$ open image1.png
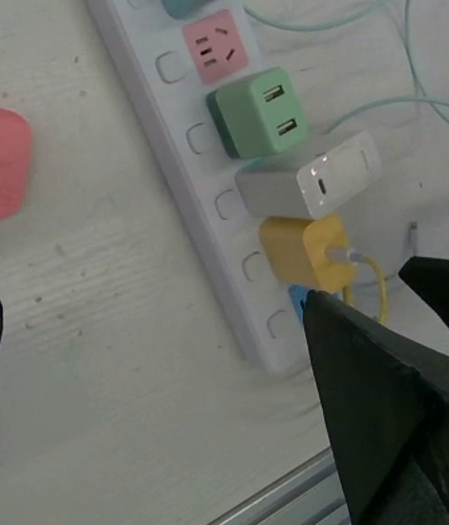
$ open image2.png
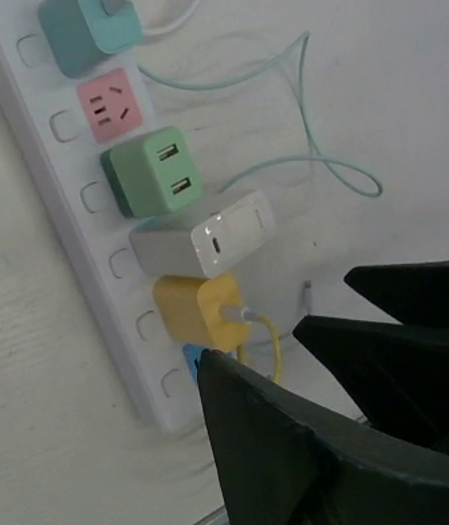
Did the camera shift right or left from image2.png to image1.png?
Left
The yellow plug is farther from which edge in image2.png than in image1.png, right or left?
Right
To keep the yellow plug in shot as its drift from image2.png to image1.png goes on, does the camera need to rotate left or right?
Right
